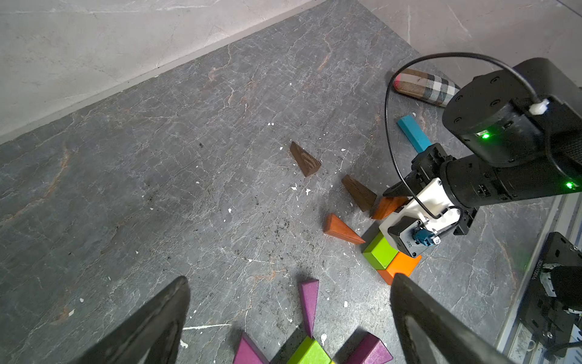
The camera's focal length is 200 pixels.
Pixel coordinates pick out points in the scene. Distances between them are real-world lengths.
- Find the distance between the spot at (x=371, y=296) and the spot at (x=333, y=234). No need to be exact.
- 0.10 m.
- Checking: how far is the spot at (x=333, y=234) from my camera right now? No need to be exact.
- 0.32 m.
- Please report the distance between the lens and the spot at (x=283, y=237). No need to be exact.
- 0.32 m.
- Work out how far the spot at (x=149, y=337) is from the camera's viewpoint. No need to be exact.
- 0.07 m.
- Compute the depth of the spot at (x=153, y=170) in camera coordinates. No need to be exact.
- 0.33 m.
